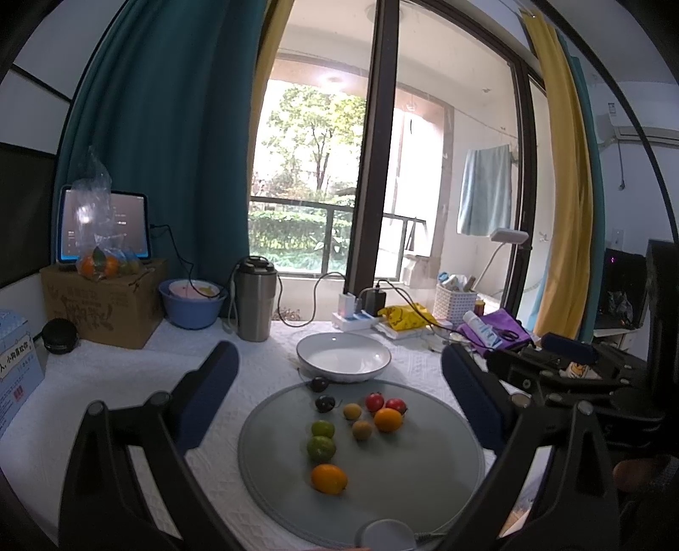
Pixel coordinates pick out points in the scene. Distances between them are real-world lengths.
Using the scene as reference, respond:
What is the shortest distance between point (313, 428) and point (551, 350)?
27.3 centimetres

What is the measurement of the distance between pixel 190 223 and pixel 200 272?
0.422ft

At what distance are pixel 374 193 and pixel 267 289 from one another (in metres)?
0.415

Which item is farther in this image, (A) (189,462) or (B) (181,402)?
(A) (189,462)

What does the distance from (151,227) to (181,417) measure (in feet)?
2.031

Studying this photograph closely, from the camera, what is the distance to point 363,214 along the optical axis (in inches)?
28.45

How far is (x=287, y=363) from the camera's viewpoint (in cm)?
45.7

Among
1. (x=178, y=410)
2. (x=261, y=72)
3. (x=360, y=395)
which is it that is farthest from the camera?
(x=261, y=72)

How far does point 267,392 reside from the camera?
0.359 m

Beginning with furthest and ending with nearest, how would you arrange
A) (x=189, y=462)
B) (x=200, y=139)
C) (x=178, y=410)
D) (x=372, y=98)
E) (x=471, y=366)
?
(x=372, y=98)
(x=200, y=139)
(x=189, y=462)
(x=471, y=366)
(x=178, y=410)

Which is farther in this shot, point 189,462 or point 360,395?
point 360,395

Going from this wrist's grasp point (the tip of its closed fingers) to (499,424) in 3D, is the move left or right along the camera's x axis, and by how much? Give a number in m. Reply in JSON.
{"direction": "right", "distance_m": 0.053}

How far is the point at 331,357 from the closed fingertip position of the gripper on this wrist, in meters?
0.382

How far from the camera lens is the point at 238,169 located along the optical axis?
1.570ft

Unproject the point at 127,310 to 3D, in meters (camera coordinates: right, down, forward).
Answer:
(-0.364, 0.063, 0.340)

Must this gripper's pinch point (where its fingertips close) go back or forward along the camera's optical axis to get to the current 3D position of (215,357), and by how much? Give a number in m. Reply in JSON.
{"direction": "back", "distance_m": 0.038}

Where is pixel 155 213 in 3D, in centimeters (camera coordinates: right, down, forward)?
(-45.6, -15.1, 52.2)

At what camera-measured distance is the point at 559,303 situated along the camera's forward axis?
0.816 metres

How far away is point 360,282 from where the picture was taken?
762 millimetres

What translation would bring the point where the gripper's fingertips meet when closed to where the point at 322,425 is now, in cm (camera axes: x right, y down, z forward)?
(-1.8, 14.9, 14.5)

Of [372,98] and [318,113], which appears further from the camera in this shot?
[318,113]

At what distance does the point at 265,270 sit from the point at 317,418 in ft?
0.989

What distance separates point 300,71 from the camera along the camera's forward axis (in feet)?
2.297

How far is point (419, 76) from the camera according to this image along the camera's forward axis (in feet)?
3.039

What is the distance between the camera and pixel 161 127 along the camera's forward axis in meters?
0.453

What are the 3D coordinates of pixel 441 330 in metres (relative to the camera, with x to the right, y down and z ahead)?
(0.275, 0.152, 0.640)

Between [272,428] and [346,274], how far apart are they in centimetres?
56.2
